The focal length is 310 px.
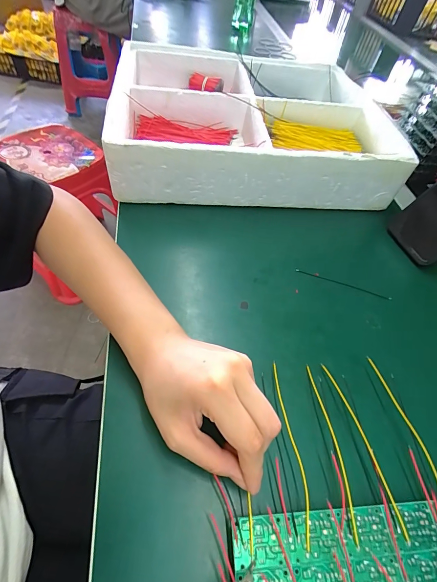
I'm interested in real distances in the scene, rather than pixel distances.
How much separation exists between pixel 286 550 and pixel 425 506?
10.5cm

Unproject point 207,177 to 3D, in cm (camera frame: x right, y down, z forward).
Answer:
(-1.4, -13.6, 36.6)

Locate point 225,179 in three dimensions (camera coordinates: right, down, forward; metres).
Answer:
(0.008, -0.136, 0.373)

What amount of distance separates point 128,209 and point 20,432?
277 mm

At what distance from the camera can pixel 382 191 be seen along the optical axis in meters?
0.403

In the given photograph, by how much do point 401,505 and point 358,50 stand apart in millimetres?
1462

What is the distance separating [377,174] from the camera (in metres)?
0.381

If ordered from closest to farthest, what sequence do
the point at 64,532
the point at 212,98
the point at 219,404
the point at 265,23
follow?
the point at 219,404 → the point at 64,532 → the point at 212,98 → the point at 265,23

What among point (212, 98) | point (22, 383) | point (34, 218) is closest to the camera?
point (34, 218)

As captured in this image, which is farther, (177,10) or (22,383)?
(177,10)

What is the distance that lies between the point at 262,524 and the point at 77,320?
107.4cm

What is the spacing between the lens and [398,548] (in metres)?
0.198

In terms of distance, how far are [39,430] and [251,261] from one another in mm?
294

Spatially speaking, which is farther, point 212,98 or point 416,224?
point 212,98

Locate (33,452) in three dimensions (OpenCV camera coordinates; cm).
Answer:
(-19.3, 17.0, 32.2)

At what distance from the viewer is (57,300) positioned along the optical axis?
116.1cm

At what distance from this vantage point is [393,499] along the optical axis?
0.703ft

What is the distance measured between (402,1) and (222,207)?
1.294 m

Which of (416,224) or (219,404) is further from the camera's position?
(416,224)

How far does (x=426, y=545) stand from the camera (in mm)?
201

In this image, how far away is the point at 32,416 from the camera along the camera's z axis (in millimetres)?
327

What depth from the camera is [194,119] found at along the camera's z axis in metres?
0.456

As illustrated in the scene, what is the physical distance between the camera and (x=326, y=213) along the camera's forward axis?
423 mm
